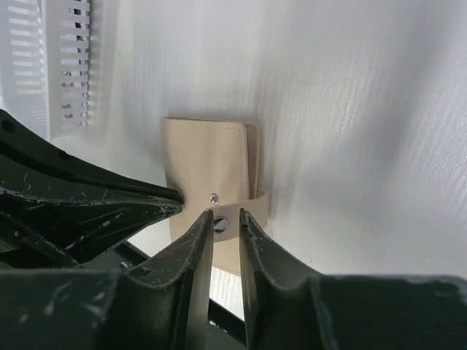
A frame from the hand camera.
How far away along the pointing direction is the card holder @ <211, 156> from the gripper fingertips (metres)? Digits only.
0.046
